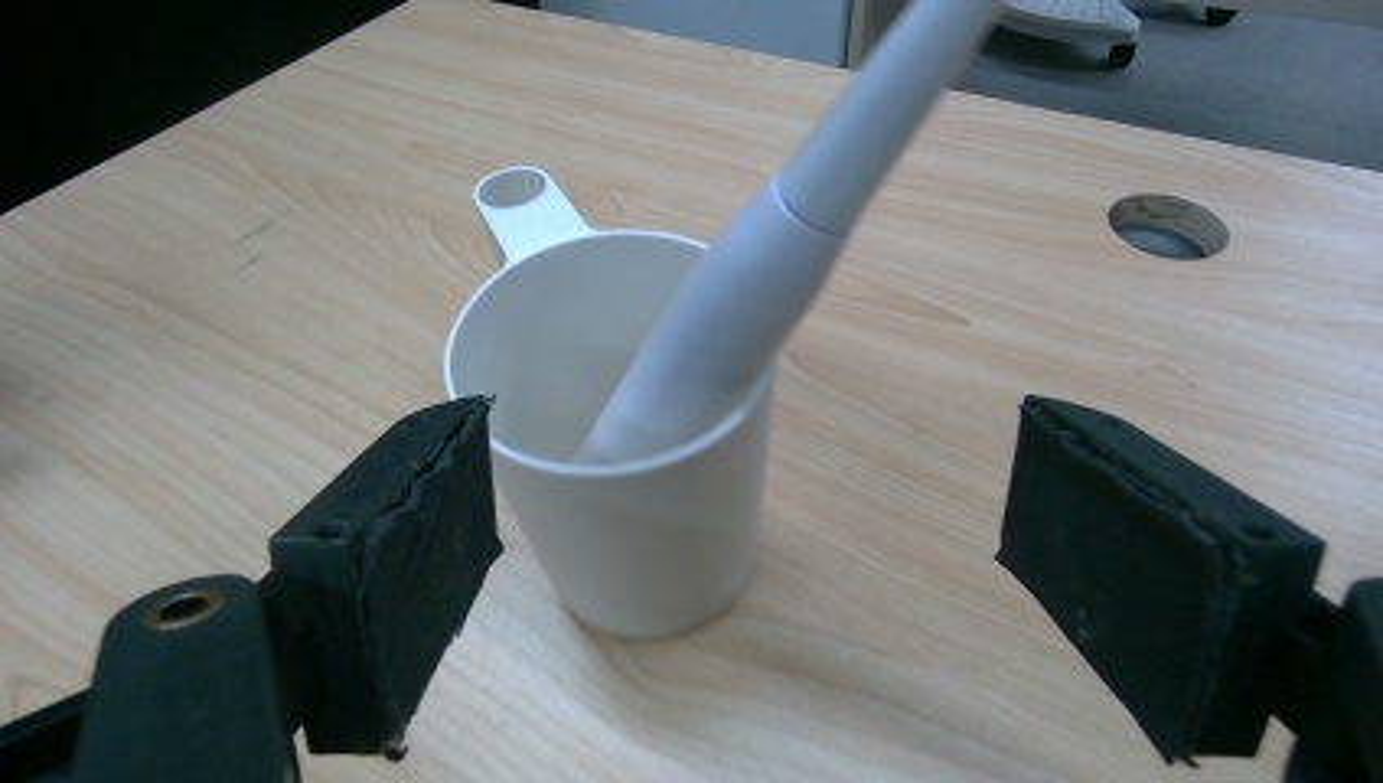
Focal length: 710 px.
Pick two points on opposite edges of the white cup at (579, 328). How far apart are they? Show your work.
Physical span ≈ 14.5 cm
Edge pixels: (494, 174), (730, 602)
Apparent span = √((730 - 494)² + (602 - 174)²) = 489 px
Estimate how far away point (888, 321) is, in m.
0.29
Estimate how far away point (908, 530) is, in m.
0.23
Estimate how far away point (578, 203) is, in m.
0.36
